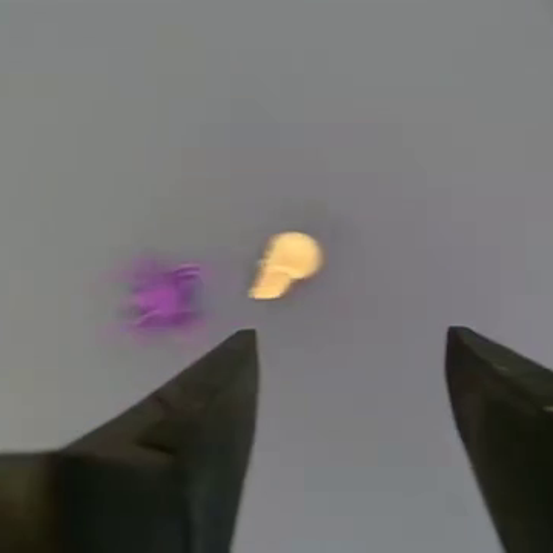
Question: Cropping away the half of the image without the purple trinket at pixel x=165, y=292, which half would be kept, left or right?
Answer: left

Question: Which edge should a side-to-side scan start from, right or left, if the purple trinket at pixel x=165, y=292 is meant to come after the cream skull at pixel x=291, y=263?
Answer: right

